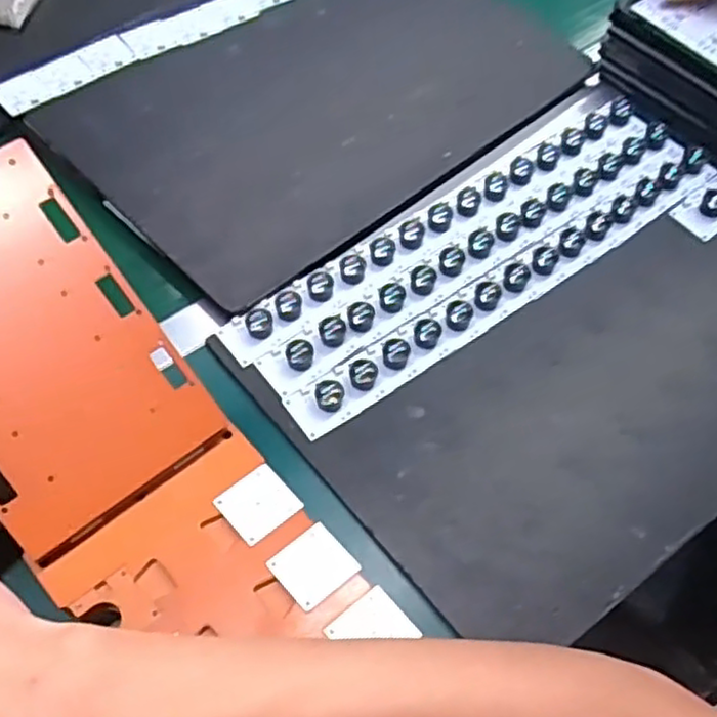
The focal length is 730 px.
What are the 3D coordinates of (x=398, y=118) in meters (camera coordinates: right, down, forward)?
(0.037, -0.223, 0.758)

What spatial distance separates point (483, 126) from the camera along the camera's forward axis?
29.58 inches

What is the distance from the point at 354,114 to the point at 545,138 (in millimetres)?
186

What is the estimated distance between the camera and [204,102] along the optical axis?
0.76 m

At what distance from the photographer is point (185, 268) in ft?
2.09

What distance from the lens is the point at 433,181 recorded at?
701mm

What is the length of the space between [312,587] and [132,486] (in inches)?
5.53

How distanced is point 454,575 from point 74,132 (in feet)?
1.76

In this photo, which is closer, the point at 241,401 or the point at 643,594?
the point at 241,401

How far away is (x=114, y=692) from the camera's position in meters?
0.25

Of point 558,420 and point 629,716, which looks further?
point 558,420

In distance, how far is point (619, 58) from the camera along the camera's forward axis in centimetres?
79.5

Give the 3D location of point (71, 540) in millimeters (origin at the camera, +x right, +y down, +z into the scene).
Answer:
(-190, 121, 458)

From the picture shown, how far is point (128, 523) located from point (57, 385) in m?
0.10

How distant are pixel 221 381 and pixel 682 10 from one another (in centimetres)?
57.5

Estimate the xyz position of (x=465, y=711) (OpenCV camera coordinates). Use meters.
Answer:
(0.040, 0.132, 0.253)

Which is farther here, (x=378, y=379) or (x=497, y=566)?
(x=378, y=379)

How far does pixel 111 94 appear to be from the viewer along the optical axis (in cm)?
75.3

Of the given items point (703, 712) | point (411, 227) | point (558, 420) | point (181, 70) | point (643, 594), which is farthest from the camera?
point (643, 594)

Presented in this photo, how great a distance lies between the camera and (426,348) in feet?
1.98

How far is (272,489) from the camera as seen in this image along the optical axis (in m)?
0.50

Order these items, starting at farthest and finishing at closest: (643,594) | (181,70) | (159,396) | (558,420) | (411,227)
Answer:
(643,594)
(181,70)
(411,227)
(558,420)
(159,396)

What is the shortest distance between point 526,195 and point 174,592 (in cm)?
47.7
